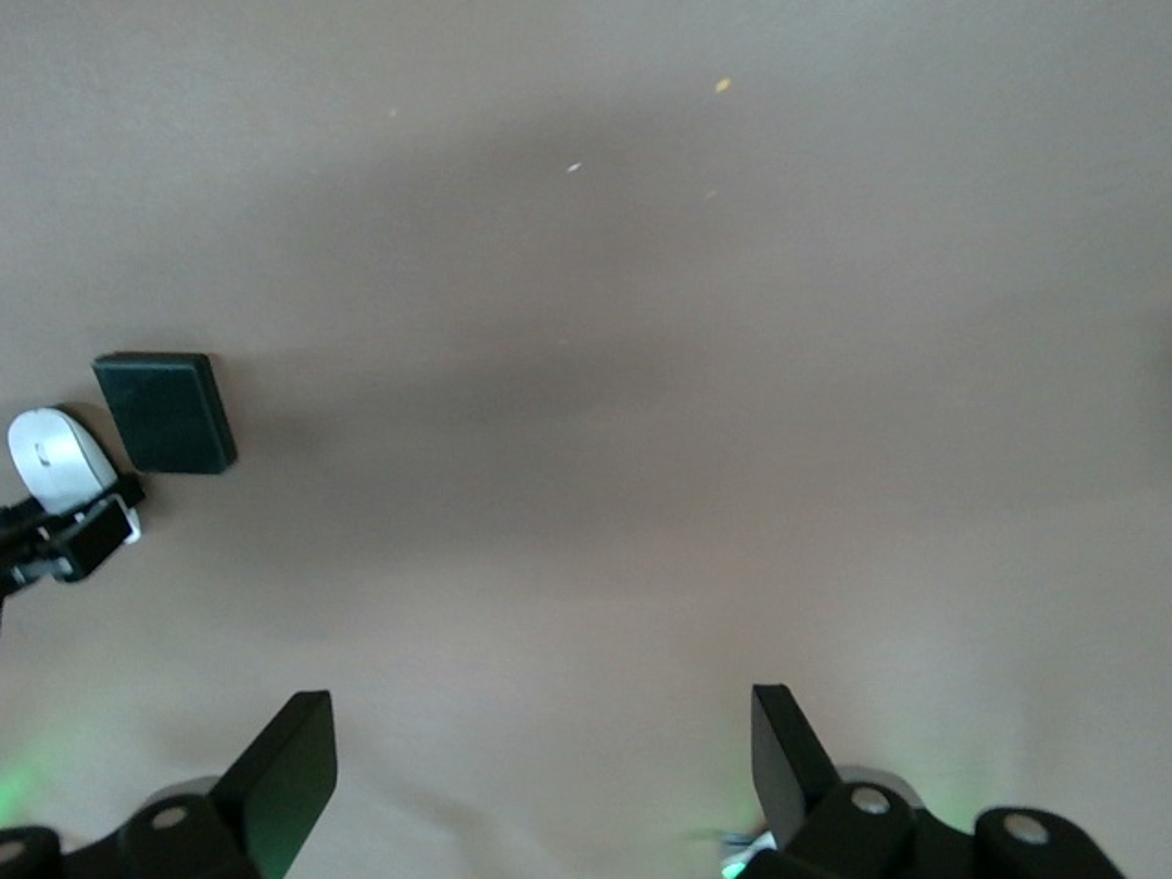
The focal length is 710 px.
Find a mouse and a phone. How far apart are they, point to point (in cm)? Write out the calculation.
Mouse: at (46, 458), depth ≈ 48.9 cm
Phone: at (165, 411), depth ≈ 45.2 cm
Difference across the image ≈ 11.1 cm
Depth difference = 48.9 - 45.2 = 3.7 cm
Straight-line distance = √(difference across the image² + depth difference²) = √(11.1² + 3.7²) = 11.7 cm
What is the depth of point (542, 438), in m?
0.45
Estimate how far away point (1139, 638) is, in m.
0.46
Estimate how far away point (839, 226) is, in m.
0.36
